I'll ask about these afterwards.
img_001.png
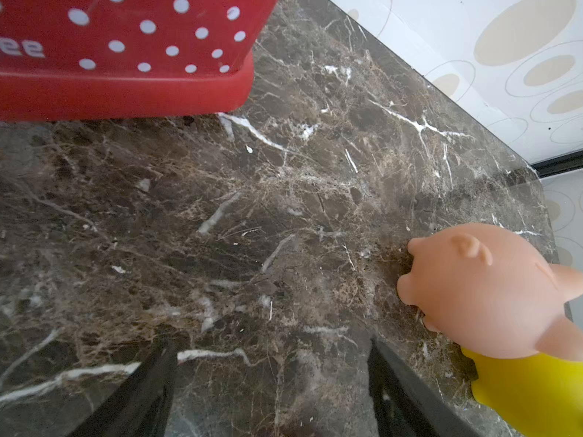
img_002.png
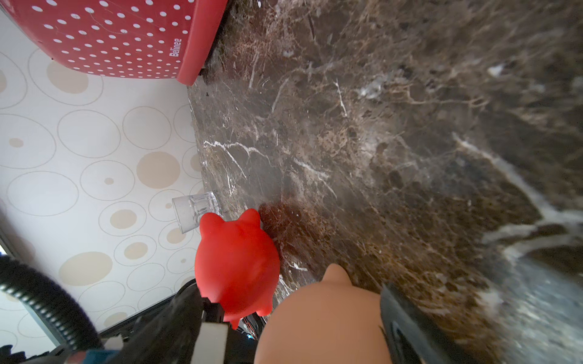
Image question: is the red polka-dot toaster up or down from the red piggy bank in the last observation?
up
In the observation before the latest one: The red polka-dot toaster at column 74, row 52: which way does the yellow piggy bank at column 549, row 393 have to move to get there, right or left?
left
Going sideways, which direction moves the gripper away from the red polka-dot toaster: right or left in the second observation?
right
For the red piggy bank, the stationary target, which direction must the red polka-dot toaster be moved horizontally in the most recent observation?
right
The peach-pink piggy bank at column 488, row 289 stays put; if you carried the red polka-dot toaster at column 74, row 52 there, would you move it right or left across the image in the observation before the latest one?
right
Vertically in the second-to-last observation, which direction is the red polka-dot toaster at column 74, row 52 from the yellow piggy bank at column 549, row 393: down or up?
up
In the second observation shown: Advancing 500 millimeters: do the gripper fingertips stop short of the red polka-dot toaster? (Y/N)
N
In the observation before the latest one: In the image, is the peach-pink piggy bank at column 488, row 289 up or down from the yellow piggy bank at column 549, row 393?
up
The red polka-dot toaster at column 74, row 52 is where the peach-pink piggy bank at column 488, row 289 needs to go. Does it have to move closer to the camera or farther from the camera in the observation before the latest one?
closer
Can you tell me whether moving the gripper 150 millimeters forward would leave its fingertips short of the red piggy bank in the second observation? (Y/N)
N
